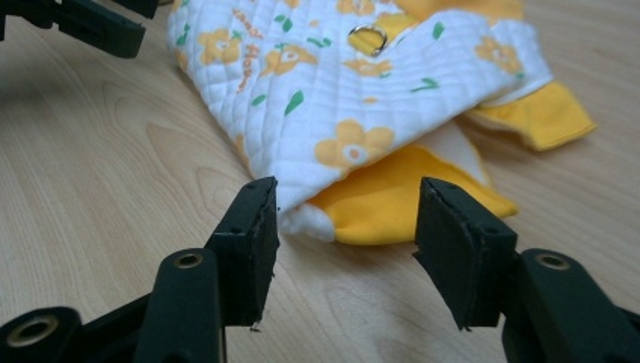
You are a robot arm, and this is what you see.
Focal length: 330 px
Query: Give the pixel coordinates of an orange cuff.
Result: column 393, row 200
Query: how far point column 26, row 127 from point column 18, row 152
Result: 2.3 cm.
